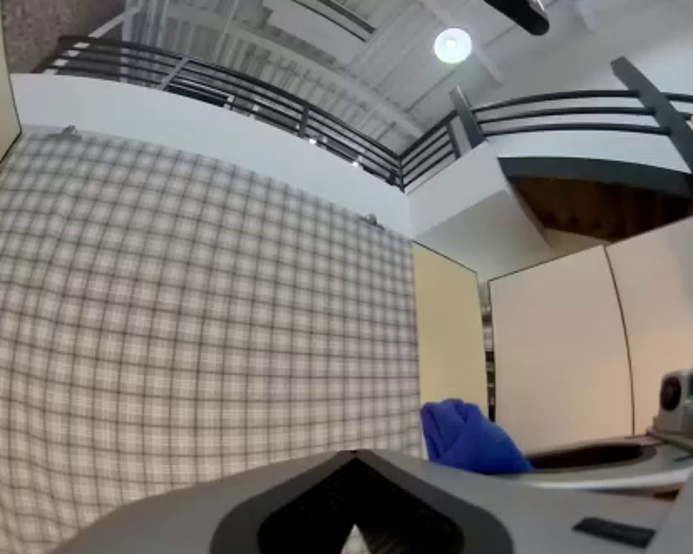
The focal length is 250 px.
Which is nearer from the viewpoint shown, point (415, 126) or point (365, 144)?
point (365, 144)

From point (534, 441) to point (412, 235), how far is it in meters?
1.959

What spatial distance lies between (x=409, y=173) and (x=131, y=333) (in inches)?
117.99

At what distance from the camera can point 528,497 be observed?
0.046m

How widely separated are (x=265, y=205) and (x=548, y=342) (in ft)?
5.457

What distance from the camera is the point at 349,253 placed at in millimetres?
1091

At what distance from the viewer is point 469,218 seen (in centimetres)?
210.1

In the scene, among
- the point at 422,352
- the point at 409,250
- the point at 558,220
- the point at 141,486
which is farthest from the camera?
the point at 558,220

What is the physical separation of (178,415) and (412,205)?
259.6 centimetres

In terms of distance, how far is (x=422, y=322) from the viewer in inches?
47.62

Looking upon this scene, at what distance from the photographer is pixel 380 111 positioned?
3652mm

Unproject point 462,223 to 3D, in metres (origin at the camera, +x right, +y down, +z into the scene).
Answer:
(1.022, -0.500, 2.168)

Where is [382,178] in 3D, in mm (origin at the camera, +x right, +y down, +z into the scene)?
(390, -1093, 2768)

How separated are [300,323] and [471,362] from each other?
1.088 meters

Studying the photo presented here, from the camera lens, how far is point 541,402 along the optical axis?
3.720 feet

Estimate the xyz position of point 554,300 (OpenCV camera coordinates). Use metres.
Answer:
(1.274, 0.088, 1.300)

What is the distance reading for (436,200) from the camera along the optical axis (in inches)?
91.77

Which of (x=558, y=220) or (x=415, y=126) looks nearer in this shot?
(x=558, y=220)

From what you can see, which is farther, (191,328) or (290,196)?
(290,196)

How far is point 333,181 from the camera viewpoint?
2.079 meters

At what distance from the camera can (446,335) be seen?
4.215ft

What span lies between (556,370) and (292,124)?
2.864 meters

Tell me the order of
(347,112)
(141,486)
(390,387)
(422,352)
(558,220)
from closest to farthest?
(141,486) < (390,387) < (422,352) < (558,220) < (347,112)
